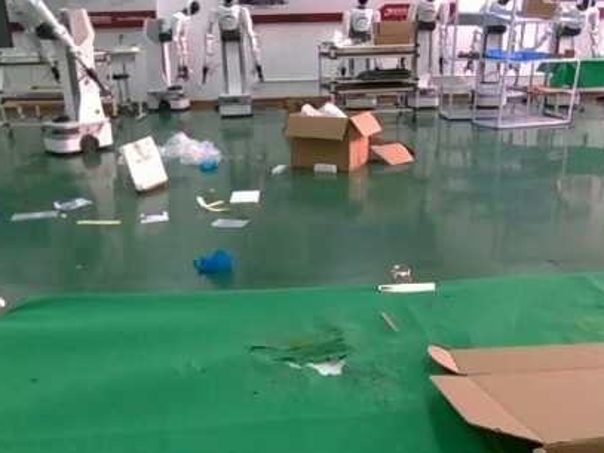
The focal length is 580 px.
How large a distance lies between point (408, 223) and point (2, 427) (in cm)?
287.8

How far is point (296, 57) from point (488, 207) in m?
3.357

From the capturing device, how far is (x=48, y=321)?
673mm

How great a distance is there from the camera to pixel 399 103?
236.52 inches

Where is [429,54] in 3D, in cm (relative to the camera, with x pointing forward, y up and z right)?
(565.6, 164.6, 122.8)

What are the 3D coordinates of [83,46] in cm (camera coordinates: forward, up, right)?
(480.2, 145.1, -176.7)

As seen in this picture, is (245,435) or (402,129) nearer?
(245,435)

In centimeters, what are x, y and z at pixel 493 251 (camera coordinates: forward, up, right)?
(285.0, -12.6, 94.3)

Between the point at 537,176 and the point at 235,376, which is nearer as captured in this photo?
the point at 235,376

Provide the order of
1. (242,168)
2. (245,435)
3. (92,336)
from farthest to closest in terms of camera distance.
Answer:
(242,168) > (92,336) > (245,435)

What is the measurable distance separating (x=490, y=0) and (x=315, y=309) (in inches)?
230.04

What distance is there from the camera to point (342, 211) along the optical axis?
3.464 meters

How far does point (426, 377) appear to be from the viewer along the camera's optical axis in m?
0.545

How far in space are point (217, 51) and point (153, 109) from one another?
92.6 centimetres

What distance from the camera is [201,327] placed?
65.0 centimetres

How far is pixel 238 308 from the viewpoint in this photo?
695mm

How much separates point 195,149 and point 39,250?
1803mm

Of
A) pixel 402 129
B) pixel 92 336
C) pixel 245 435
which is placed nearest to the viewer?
pixel 245 435

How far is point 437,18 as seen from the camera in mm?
5454

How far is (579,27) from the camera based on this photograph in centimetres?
501.1

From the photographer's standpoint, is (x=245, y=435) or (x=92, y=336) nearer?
(x=245, y=435)

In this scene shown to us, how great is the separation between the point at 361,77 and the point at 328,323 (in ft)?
17.921

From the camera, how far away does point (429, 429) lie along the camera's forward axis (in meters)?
0.468
